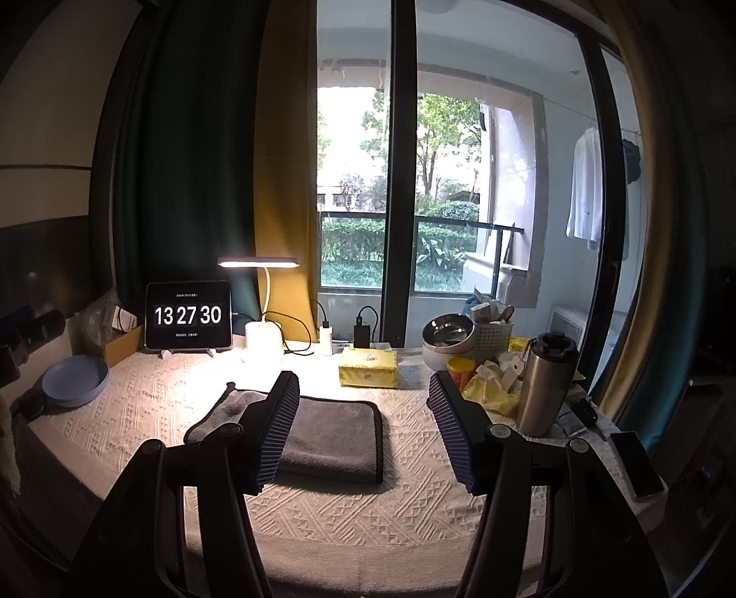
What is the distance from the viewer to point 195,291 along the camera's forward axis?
64.8 cm

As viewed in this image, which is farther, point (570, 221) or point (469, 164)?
point (469, 164)

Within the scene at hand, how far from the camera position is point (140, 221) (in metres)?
0.604

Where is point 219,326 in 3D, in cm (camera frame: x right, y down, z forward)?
(-36.9, 6.6, 65.6)

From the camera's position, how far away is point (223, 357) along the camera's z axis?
625 millimetres

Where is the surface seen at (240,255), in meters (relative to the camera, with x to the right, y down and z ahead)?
(-0.303, -0.112, 0.644)

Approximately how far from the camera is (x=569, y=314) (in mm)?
1899

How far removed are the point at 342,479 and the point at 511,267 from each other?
2299mm

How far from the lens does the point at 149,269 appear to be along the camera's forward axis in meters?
0.651

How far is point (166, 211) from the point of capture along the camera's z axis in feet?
1.985

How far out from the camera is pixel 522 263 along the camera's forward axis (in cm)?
215.4

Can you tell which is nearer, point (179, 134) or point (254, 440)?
point (254, 440)

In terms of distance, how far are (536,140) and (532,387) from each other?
2.347 metres

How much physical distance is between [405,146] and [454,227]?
177.5 centimetres

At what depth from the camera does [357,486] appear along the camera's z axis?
0.315 meters

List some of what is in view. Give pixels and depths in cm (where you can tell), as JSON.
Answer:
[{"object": "towel", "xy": [331, 442], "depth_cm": 38.8}, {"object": "phone", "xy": [637, 465]}, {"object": "steel bottle", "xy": [548, 384], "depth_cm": 35.1}, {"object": "yellow tissue pack", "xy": [368, 366], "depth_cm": 55.0}]

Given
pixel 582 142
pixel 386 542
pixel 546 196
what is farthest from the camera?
pixel 546 196

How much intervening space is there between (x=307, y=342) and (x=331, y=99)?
0.904 metres
